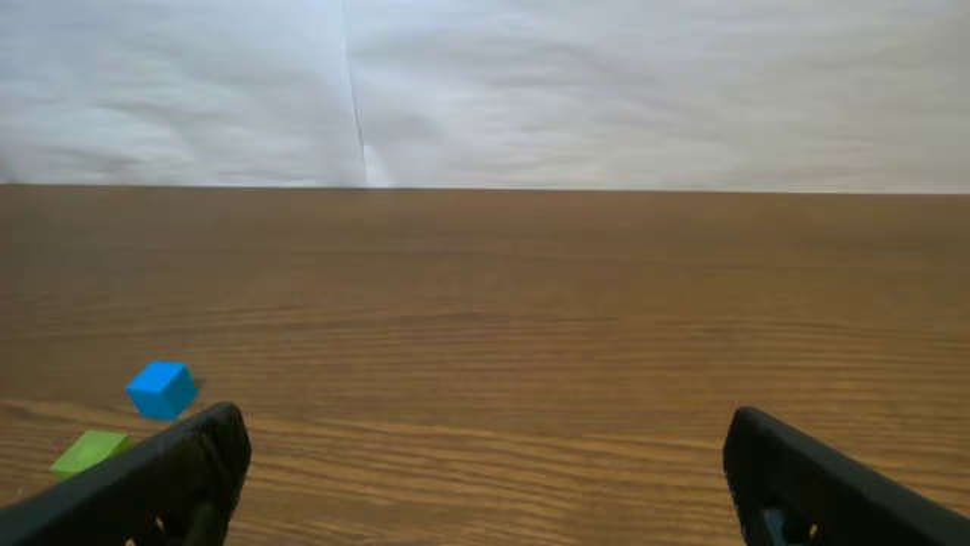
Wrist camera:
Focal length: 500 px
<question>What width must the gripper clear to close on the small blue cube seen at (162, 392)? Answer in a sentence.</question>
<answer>In reality, the small blue cube seen at (162, 392) is 4.2 cm wide.</answer>
